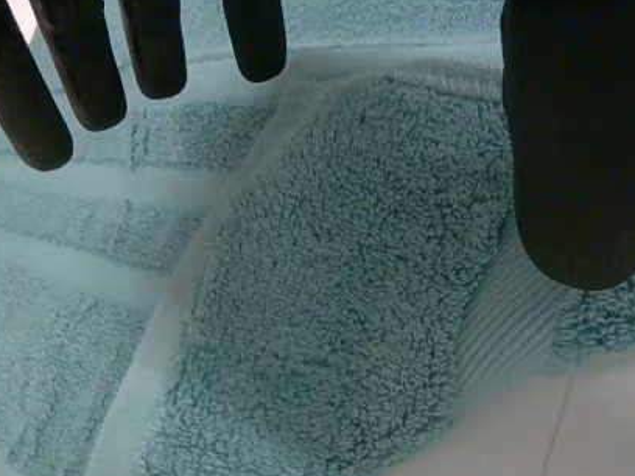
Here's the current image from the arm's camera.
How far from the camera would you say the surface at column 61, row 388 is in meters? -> Depth: 0.229m.
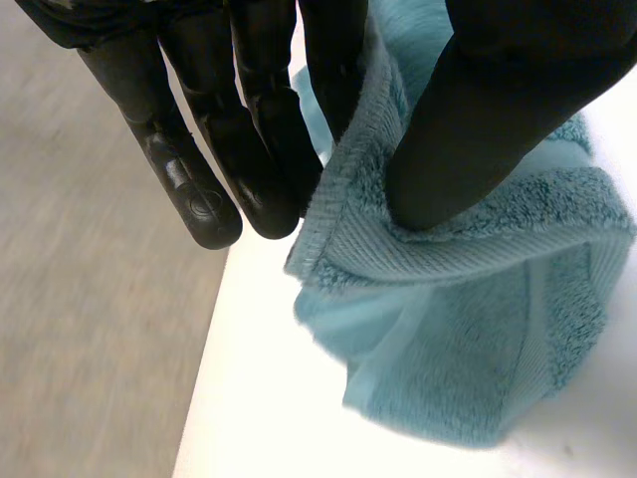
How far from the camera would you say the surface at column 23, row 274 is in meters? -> Depth: 0.558m.
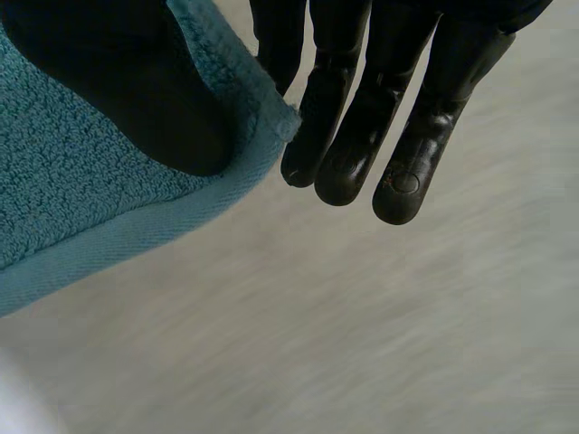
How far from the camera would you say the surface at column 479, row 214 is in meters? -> Depth: 0.594m.
